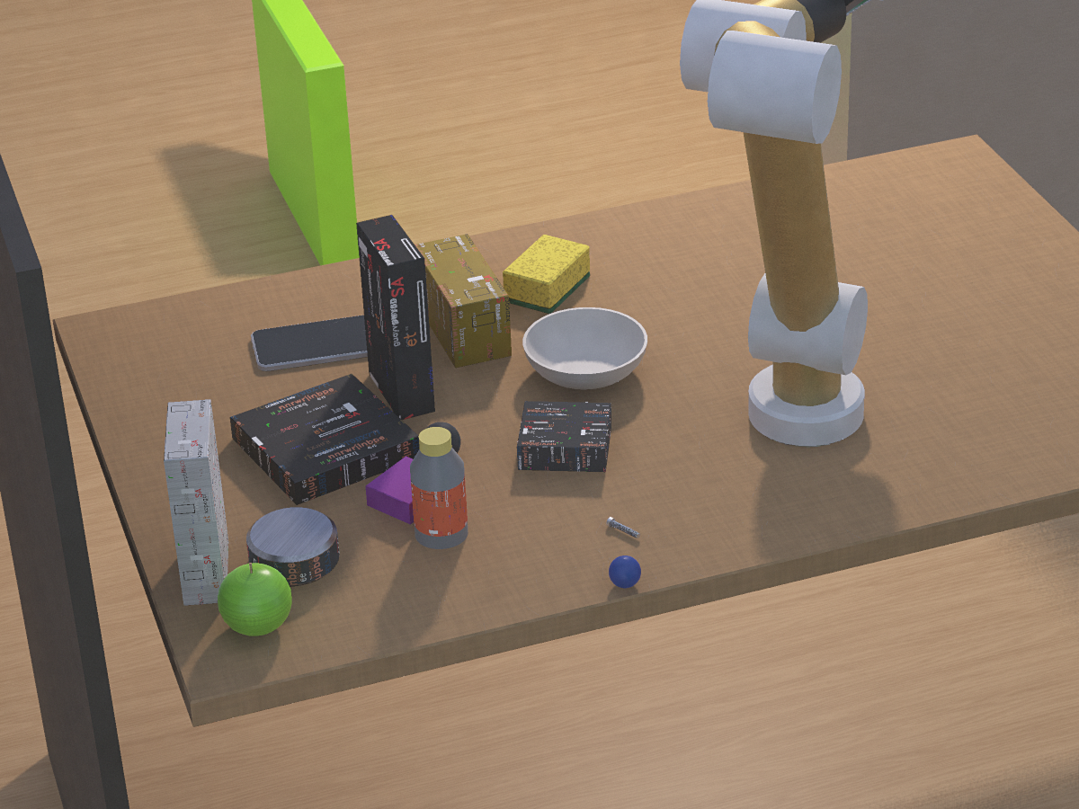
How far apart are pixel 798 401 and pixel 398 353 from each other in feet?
1.312

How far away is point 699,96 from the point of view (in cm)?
455.7

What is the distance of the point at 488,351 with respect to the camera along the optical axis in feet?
9.024

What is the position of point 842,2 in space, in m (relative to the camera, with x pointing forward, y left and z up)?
(2.543, -0.292, 0.388)

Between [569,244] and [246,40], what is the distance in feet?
6.784

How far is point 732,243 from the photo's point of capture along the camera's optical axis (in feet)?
9.653

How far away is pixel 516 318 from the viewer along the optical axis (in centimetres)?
282.5

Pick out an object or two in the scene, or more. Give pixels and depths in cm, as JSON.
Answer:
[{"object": "phone", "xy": [309, 343], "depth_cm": 278.2}]

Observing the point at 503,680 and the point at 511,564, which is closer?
the point at 511,564

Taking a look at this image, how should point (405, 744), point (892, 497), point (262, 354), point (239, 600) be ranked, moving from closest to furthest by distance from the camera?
point (239, 600), point (892, 497), point (262, 354), point (405, 744)

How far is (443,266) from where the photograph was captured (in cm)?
277.5

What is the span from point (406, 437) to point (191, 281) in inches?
61.87

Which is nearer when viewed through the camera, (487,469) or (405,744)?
(487,469)

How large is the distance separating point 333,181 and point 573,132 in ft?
1.939

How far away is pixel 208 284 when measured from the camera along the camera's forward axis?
13.411ft

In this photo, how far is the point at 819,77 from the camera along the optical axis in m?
2.273

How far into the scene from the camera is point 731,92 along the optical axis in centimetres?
229.3

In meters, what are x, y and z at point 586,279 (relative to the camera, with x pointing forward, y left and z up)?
(2.886, -0.052, 0.137)
